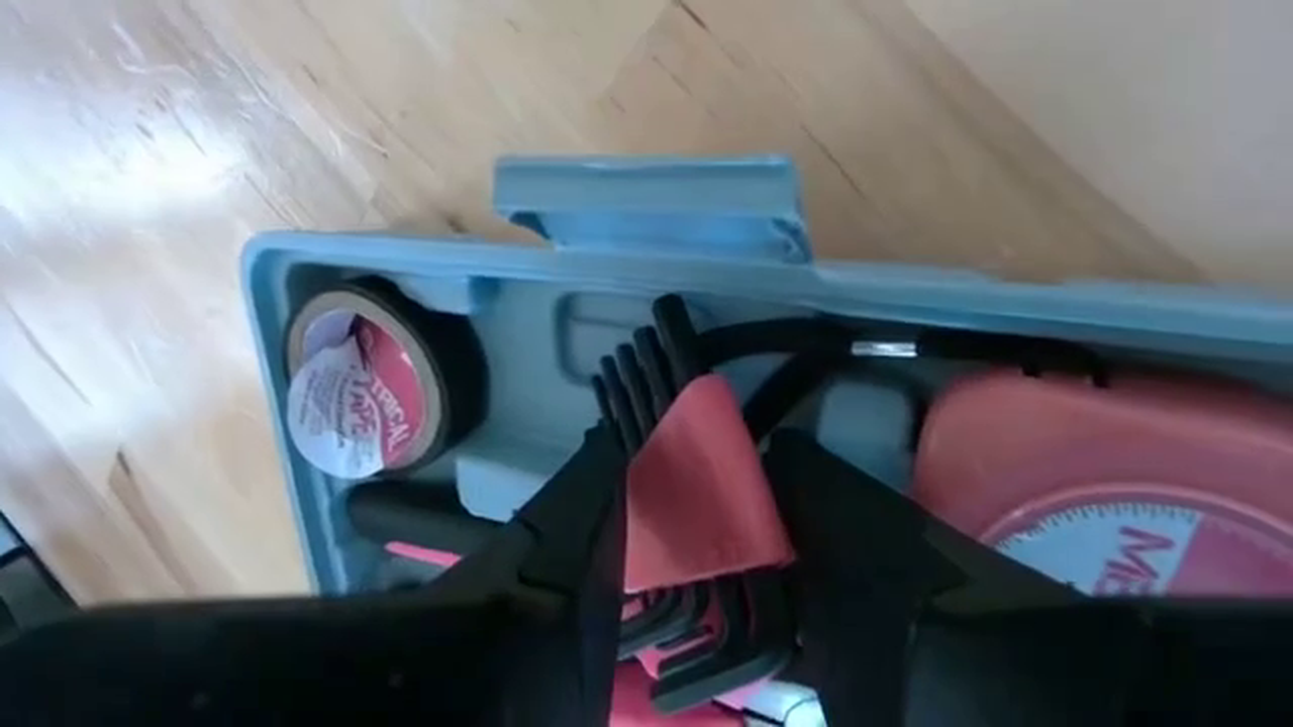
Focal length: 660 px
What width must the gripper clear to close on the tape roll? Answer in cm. Close to 4.0 centimeters.
